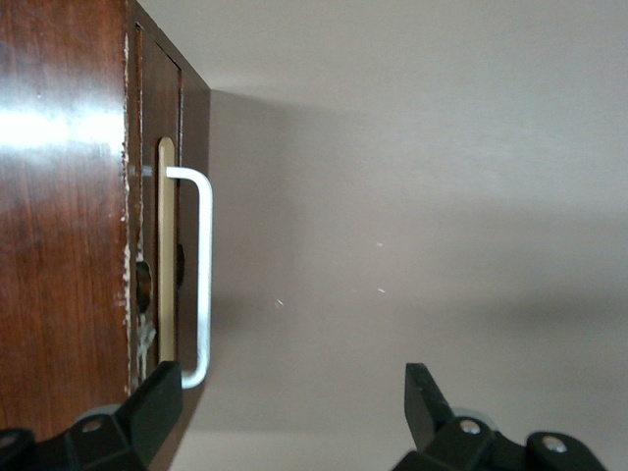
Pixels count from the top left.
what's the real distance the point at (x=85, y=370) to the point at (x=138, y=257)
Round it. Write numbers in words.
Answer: three inches
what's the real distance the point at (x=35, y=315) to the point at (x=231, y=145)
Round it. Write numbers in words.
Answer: ten inches
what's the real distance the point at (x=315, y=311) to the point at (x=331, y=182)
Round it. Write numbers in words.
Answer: six inches
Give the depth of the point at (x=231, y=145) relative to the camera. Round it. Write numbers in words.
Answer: seventeen inches
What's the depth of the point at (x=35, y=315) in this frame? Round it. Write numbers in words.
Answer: nine inches
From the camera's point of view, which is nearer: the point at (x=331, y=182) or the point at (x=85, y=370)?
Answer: the point at (x=85, y=370)
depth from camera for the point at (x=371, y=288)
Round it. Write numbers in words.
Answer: eighteen inches
